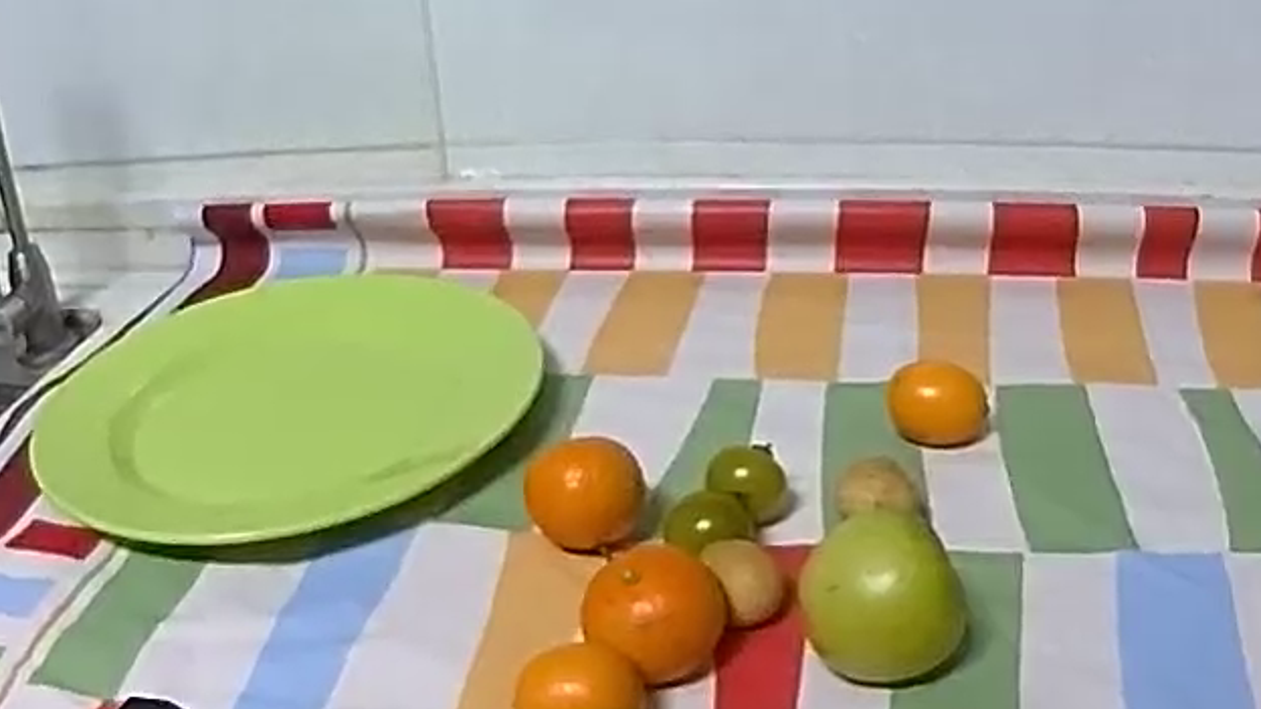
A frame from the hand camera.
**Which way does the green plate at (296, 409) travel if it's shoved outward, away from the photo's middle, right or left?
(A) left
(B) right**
A

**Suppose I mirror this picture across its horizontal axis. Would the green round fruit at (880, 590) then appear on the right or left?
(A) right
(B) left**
A

